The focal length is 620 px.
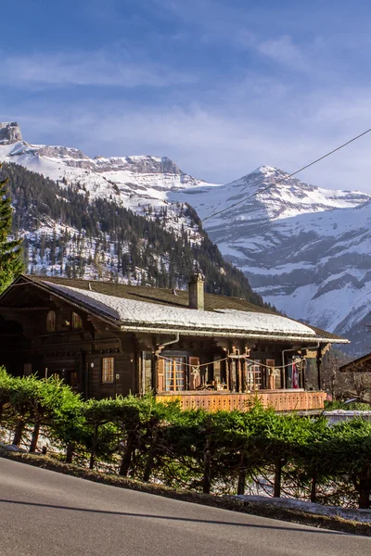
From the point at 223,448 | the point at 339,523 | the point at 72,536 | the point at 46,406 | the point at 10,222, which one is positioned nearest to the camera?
the point at 72,536

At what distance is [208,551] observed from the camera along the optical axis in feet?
22.2

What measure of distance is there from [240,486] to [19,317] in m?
20.9

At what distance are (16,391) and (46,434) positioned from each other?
1.40 metres

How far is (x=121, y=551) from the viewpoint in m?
6.65

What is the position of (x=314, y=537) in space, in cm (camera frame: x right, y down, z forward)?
(162, 326, 775)

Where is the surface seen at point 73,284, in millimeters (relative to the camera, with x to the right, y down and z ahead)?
(-5371, 290, 29703)

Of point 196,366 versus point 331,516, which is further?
point 196,366

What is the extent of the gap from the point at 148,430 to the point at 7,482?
9.04ft

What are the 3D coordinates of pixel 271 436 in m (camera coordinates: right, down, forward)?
(1.42, 2.63, 10.23)

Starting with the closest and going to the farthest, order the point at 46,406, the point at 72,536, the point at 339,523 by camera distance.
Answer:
the point at 72,536, the point at 339,523, the point at 46,406

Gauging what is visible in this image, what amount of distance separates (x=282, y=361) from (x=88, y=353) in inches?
416

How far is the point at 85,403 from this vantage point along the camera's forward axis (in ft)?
44.7

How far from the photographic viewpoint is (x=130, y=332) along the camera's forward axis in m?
23.8

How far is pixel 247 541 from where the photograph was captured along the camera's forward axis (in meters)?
7.33

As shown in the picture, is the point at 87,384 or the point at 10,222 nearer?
the point at 87,384

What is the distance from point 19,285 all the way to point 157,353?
338 inches

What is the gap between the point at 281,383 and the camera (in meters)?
32.0

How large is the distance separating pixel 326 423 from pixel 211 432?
79.9 inches

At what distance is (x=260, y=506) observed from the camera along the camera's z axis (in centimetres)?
970

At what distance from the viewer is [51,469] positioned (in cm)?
1260

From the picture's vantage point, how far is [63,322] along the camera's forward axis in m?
28.2

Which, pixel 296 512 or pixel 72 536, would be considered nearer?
pixel 72 536
